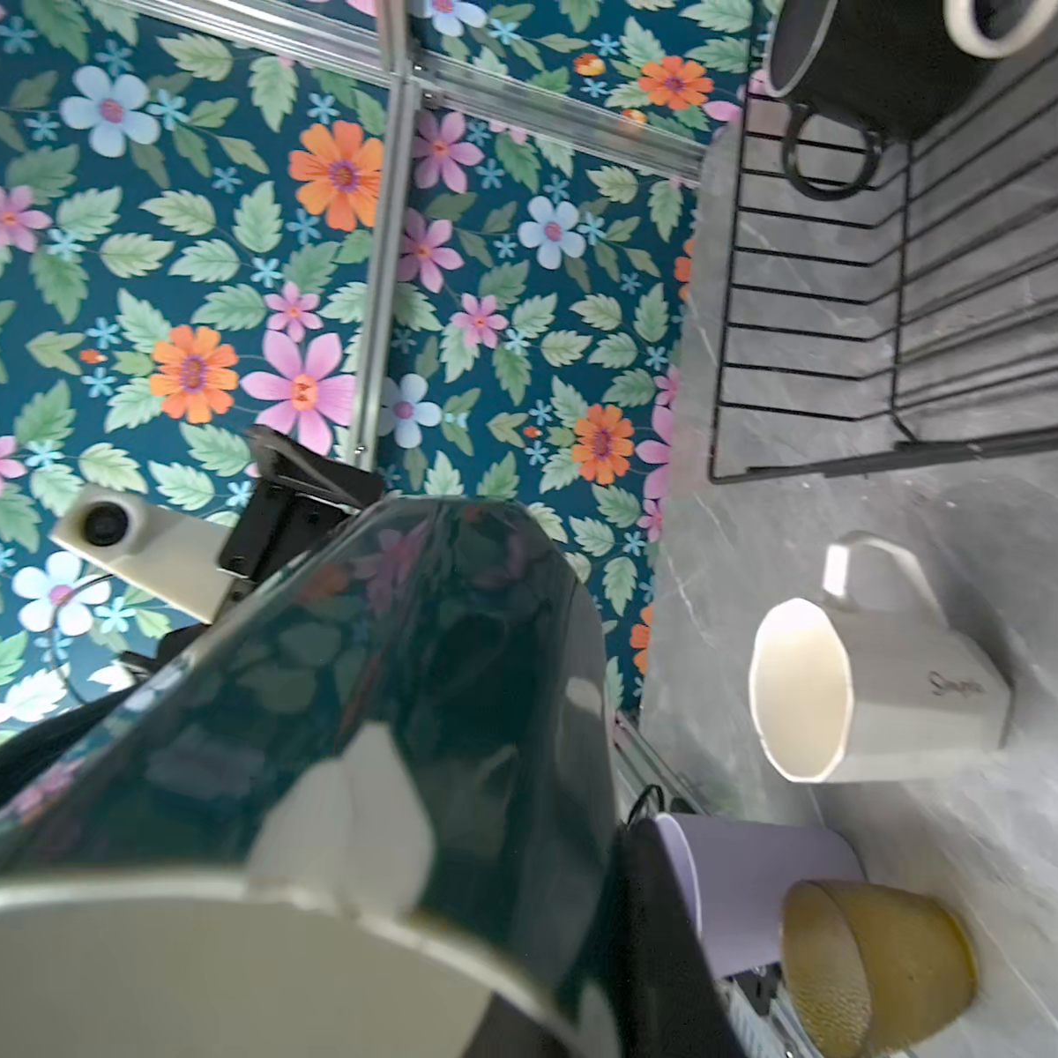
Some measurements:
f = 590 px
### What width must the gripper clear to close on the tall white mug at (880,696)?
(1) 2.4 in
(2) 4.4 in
(2)

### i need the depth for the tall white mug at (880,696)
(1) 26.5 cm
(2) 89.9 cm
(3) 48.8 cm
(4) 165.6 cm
(1)

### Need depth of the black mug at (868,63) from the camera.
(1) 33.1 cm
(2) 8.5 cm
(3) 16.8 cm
(1)

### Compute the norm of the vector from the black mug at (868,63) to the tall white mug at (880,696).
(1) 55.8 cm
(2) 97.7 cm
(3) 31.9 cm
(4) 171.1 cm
(3)

